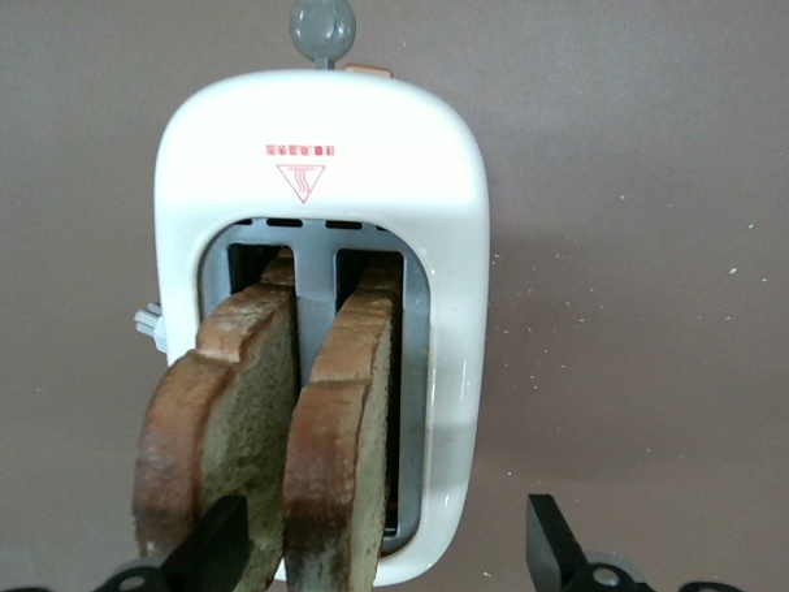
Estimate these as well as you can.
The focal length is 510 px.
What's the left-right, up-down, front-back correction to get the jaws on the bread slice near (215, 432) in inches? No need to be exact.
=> left: 2 in, up: 1 in, back: 1 in
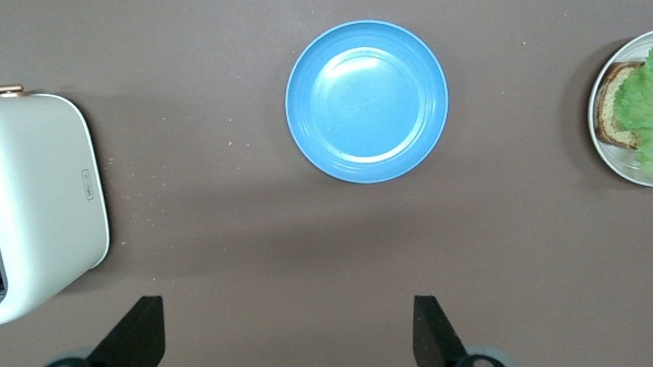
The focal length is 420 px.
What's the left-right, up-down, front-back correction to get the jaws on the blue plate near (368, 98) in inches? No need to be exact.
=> right: 3 in, up: 3 in, forward: 15 in
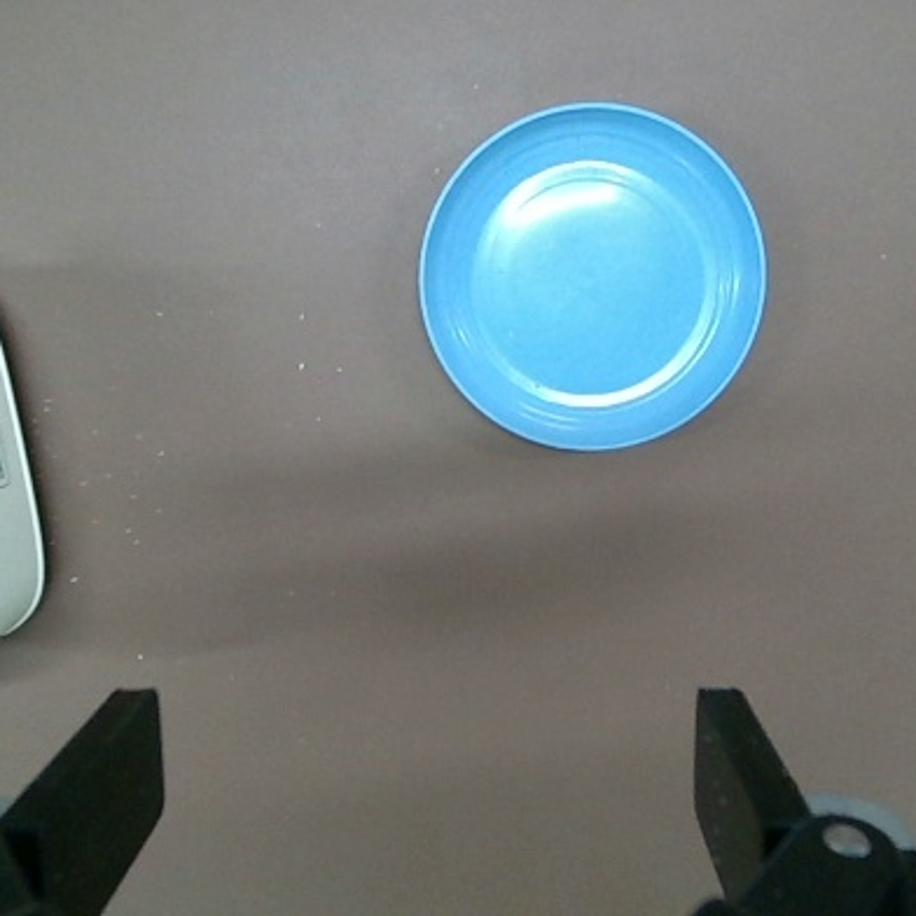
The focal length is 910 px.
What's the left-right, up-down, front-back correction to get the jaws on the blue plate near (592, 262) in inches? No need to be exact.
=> right: 3 in, up: 4 in, forward: 15 in
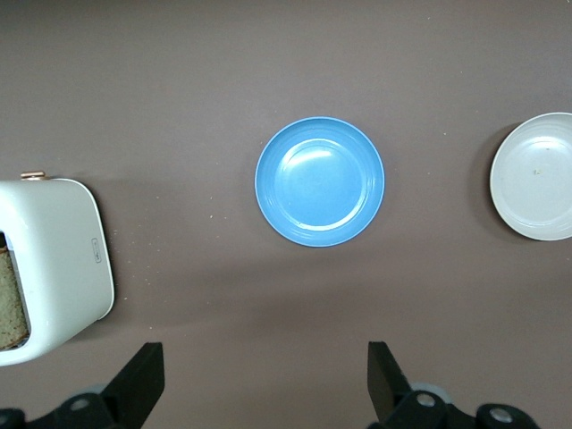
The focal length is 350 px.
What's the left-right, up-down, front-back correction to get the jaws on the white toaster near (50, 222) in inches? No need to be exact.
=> left: 11 in, up: 1 in, forward: 11 in
